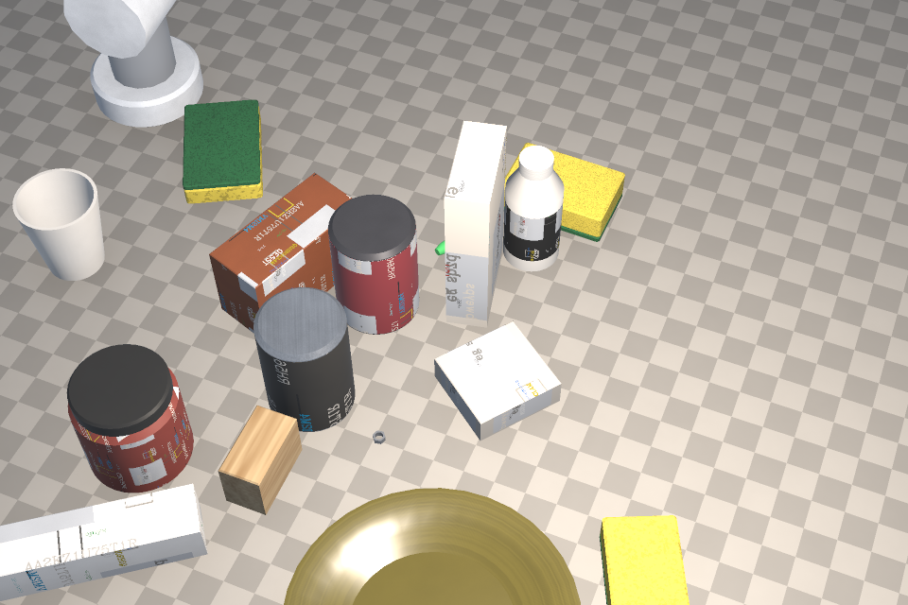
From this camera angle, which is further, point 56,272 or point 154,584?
point 56,272

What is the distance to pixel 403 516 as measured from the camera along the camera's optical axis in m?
1.056

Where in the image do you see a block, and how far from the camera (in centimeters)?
[260,459], 104.9 centimeters

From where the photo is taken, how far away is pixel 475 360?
3.717 feet

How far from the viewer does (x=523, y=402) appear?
1107 mm

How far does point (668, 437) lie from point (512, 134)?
376mm

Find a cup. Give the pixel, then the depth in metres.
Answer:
[61,207], 1.223 metres

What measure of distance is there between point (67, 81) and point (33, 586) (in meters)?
0.582

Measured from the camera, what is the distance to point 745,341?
117.8cm

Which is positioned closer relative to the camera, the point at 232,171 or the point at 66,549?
the point at 66,549

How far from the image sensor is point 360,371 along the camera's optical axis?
1161 mm

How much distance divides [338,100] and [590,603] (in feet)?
1.966

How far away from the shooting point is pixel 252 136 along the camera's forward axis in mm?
1300

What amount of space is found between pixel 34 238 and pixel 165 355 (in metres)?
0.154

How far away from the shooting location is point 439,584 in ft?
3.385

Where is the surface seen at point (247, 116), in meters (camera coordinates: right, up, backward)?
(-0.204, 0.183, -1.317)

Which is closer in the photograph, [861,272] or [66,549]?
[66,549]

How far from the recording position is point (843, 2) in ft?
4.784

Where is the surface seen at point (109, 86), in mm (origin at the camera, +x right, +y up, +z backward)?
(-344, 215, -1332)
